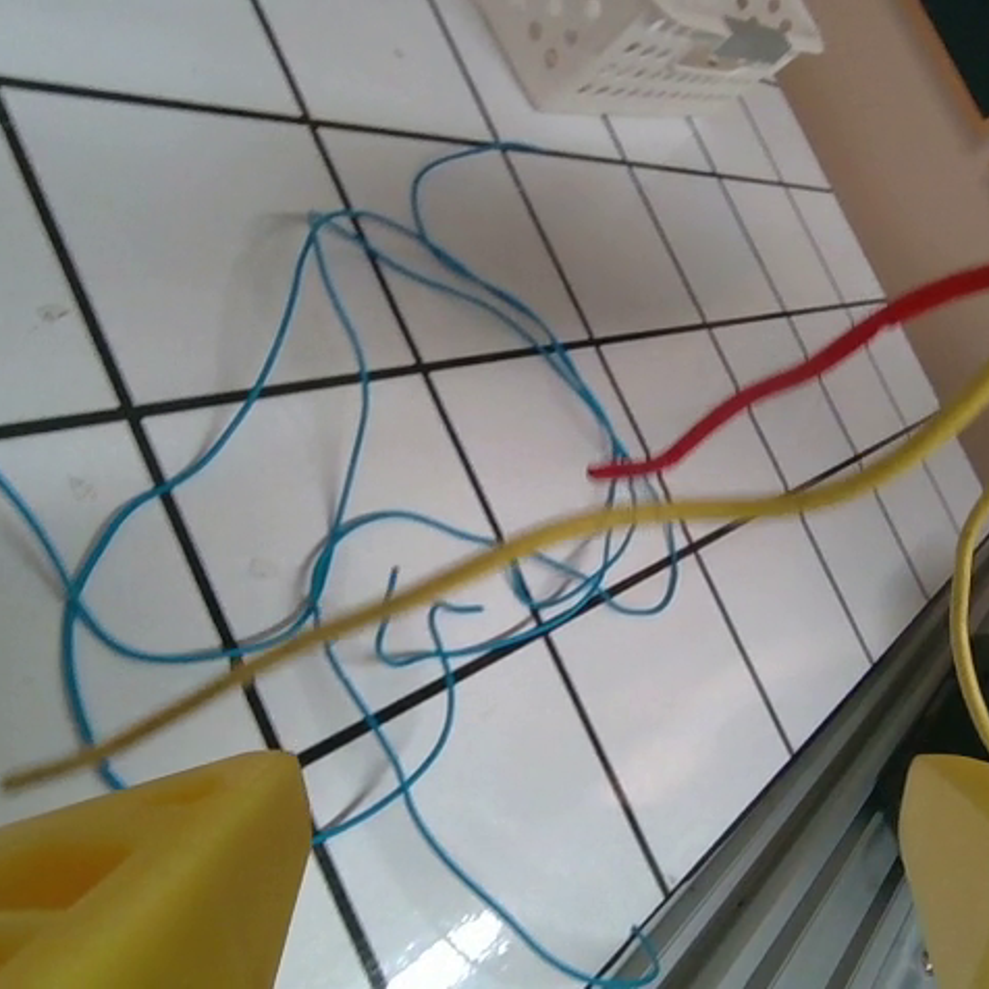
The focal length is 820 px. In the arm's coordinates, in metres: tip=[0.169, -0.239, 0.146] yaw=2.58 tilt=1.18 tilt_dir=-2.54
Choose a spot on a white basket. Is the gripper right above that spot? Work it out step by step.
White basket: at (589, 52)
Where the gripper would land: (173, 891)
Error right in the picture ~ 0.075 m
Error up in the picture ~ 0.347 m
Picture right, in the arm's axes = (cos(yaw), sin(yaw)) = (cos(2.58), sin(2.58)) = (-0.846, 0.533)
Picture up, in the arm's axes = (-sin(yaw), cos(yaw)) = (-0.533, -0.846)
Move = error right * picture right + error up * picture up = 0.075 * (-0.846, 0.533) + 0.347 * (-0.533, -0.846) = (-0.248, -0.254) m
New position = tip + move = (0.169, -0.239) + (-0.248, -0.254) = (-0.079, -0.493) m
Distance to move = sqrt((-0.248)**2 + (-0.254)**2) = 0.355 m
Lined up (within 0.02 m)? 0.355 >= 0.02, so no
